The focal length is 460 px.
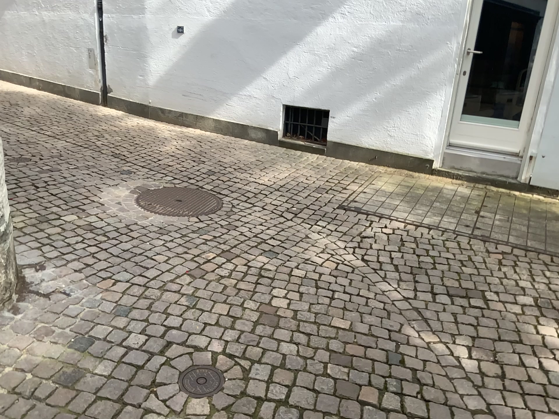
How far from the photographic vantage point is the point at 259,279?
9.22 ft

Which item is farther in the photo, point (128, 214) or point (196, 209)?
point (196, 209)

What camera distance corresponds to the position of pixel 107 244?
9.98 ft

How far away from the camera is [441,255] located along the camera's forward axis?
130 inches

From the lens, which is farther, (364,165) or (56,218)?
(364,165)

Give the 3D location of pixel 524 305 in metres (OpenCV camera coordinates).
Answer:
(1.46, 0.56, 2.73)

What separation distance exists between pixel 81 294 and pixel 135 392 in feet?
2.65

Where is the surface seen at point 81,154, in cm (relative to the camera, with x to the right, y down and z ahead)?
(-202, -57, 484)

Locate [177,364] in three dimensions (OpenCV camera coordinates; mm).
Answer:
(-433, 684, 2053)

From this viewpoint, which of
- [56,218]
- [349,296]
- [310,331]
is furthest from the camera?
[56,218]

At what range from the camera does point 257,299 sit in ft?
8.54

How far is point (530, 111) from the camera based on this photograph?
14.0 ft

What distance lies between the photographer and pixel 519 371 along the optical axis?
7.22ft

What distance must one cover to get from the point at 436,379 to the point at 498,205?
98.8 inches

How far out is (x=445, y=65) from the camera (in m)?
4.53

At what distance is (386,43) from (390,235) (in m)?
2.21

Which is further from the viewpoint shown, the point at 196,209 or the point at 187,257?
the point at 196,209

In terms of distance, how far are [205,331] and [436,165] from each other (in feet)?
11.3

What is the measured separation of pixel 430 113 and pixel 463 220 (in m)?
1.38

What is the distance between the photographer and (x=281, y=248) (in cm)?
325

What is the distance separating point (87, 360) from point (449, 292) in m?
2.06

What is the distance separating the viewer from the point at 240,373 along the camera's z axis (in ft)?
6.68

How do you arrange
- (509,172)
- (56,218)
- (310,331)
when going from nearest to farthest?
(310,331)
(56,218)
(509,172)
